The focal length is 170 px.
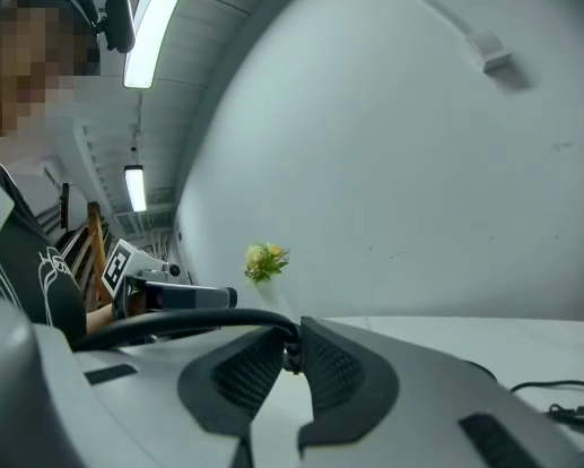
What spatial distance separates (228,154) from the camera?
0.995 metres

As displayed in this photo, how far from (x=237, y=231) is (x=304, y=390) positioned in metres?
0.924

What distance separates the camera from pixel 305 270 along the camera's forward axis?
0.707 metres

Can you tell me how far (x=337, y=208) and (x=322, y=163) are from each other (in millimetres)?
165

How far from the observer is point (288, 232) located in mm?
737

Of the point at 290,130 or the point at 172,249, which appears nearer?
the point at 290,130

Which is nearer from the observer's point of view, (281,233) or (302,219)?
(302,219)

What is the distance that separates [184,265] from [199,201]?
186.6 cm

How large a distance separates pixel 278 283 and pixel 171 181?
271.3 centimetres

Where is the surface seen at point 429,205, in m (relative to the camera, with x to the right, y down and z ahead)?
(0.349, -0.072, 0.362)

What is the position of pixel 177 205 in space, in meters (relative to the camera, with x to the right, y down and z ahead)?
(-1.828, -0.463, 2.394)

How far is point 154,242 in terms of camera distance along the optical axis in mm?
3485

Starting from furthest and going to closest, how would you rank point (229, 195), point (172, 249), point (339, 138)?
point (172, 249), point (229, 195), point (339, 138)

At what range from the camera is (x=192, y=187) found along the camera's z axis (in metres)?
1.657

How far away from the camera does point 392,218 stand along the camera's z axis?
437 millimetres

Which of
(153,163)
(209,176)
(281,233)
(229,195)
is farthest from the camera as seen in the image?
(153,163)

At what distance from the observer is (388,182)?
426mm

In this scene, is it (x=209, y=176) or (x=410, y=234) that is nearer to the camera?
(x=410, y=234)

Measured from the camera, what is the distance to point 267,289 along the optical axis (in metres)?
0.500

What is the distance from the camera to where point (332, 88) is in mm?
461

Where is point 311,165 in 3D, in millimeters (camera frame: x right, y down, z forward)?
(70, -248, 590)

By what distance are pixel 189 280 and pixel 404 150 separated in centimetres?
344.0

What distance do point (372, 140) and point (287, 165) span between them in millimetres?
347
